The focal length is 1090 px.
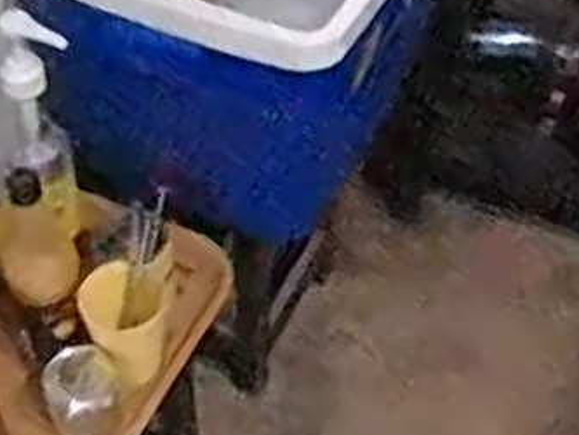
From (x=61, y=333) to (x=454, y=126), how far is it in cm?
86.7

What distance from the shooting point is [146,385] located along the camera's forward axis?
1.143m

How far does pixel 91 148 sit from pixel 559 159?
0.892m

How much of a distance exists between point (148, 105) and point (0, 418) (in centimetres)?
35.8

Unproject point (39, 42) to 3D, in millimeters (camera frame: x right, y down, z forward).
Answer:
(-246, -172, 1046)

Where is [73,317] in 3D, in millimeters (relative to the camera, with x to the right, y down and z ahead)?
(-219, 101, 1096)

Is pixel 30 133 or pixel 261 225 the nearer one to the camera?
pixel 30 133

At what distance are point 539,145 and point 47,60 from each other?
3.127 feet

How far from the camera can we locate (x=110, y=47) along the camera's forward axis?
1087 millimetres

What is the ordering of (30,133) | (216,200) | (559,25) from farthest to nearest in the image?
(559,25)
(216,200)
(30,133)

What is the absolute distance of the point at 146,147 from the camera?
47.09 inches

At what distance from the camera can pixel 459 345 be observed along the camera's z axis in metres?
1.717

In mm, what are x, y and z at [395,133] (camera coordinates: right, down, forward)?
(169, -136, 1749)

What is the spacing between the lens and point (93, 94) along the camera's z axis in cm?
111.9

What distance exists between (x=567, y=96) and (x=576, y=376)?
43.3 cm

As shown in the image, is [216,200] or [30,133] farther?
[216,200]

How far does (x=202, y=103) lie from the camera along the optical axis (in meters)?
1.202

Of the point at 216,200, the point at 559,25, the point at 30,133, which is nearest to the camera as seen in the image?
the point at 30,133

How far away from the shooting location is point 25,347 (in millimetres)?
1084

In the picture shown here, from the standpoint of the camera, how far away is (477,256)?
1.798 meters

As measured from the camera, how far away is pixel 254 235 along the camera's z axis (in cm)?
140.8

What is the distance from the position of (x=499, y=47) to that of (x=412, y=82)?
0.475 ft

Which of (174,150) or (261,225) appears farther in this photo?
(261,225)
